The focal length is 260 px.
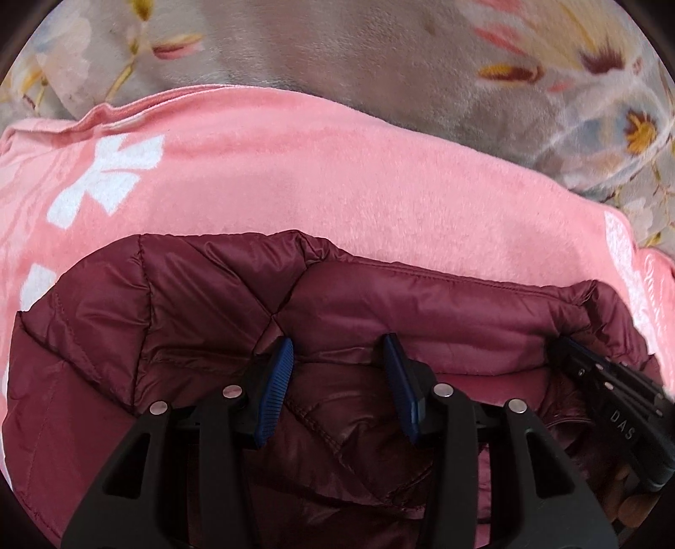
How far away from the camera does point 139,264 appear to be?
0.098 metres

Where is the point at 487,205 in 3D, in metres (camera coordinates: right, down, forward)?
(0.101, -0.046, 0.151)

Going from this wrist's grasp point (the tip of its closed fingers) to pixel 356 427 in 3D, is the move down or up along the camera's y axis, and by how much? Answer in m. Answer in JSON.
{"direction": "down", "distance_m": 0.025}

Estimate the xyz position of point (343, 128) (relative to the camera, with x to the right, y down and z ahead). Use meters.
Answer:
(0.005, -0.104, 0.165)

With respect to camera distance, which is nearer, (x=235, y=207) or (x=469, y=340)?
(x=469, y=340)

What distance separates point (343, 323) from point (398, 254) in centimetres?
5.2

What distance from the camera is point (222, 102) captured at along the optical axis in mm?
156

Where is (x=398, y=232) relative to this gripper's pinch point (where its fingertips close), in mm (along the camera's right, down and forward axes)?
(34, -58, 10)

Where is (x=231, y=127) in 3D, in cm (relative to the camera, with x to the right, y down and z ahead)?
(-7.6, -10.5, 15.5)

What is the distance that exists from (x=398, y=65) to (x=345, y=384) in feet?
0.671

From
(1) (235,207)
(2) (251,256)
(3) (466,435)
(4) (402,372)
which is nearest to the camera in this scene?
(3) (466,435)

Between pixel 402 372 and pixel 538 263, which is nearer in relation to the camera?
pixel 402 372

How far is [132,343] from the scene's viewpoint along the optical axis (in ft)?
0.296

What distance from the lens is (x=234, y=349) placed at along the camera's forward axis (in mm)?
107

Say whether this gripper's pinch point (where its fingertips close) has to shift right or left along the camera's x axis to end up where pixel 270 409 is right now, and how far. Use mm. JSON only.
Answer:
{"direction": "left", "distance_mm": 22}

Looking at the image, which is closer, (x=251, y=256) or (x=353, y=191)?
(x=251, y=256)

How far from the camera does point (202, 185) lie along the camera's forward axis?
0.138 metres

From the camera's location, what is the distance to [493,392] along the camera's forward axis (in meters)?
0.103

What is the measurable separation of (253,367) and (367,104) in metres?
0.204

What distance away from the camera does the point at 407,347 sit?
112 mm

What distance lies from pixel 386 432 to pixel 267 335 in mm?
66

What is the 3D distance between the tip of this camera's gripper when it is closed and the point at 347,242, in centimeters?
5.2

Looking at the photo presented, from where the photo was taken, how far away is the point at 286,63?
14.4 centimetres

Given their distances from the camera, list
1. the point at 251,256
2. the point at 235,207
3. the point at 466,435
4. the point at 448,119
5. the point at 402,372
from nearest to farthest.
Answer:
the point at 466,435 → the point at 402,372 → the point at 251,256 → the point at 235,207 → the point at 448,119

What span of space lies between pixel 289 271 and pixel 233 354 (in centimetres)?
4.6

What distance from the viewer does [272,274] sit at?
114 millimetres

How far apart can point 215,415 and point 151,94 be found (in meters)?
0.255
